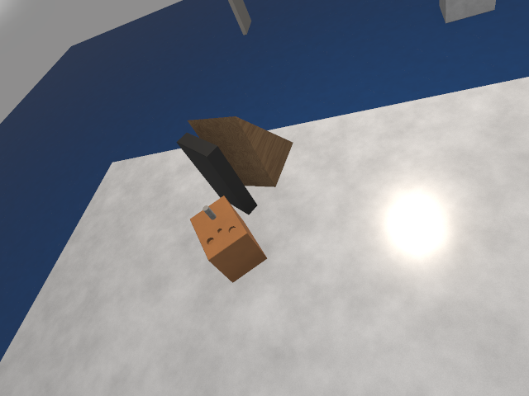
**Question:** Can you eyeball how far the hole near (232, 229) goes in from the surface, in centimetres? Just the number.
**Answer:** 0.3

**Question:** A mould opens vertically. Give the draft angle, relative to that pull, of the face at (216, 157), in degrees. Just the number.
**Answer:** 0

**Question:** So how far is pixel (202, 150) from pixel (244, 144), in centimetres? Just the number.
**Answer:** 6.5

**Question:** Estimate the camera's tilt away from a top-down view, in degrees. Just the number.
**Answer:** 44

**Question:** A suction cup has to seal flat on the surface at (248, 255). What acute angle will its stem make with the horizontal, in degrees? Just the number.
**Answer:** 0

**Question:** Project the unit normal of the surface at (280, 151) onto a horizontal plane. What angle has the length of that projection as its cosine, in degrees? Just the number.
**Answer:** 0

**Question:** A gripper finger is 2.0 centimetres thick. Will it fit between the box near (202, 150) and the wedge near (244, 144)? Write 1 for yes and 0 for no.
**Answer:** 0

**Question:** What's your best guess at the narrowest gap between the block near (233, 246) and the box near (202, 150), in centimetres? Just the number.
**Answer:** 1.3

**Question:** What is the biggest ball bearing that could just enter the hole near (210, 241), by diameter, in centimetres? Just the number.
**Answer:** 1.1

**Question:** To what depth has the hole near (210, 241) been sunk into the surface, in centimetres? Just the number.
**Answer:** 0.5

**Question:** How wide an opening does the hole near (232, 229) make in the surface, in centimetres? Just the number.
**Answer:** 1.0

